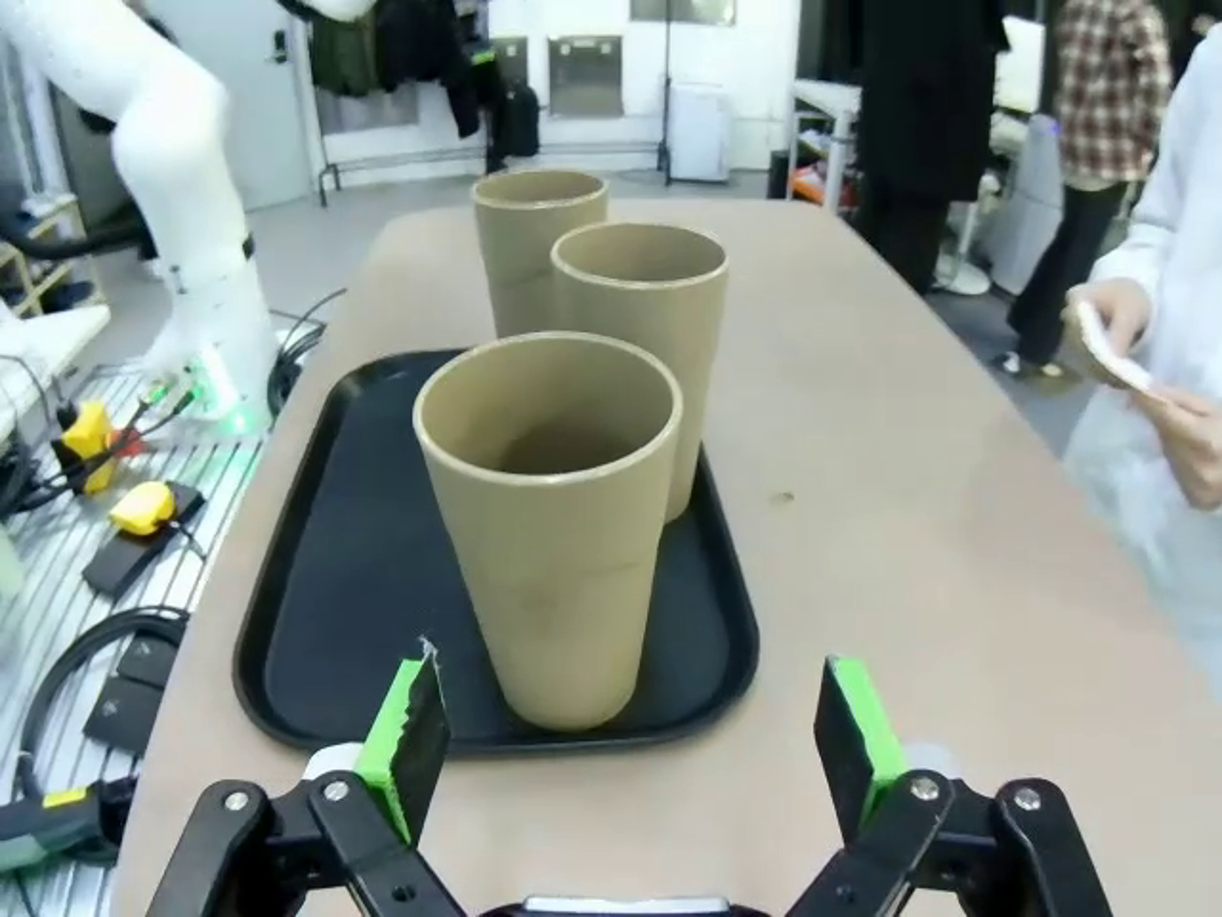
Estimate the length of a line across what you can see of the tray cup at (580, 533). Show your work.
True size ≈ 7.4 cm
Edges: (441, 510), (658, 547)
Size in the image = √((658 − 441)² + (547 − 510)²) = 220 px
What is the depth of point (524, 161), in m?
3.77
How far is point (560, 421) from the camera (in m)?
0.27
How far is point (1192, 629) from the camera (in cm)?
46.0
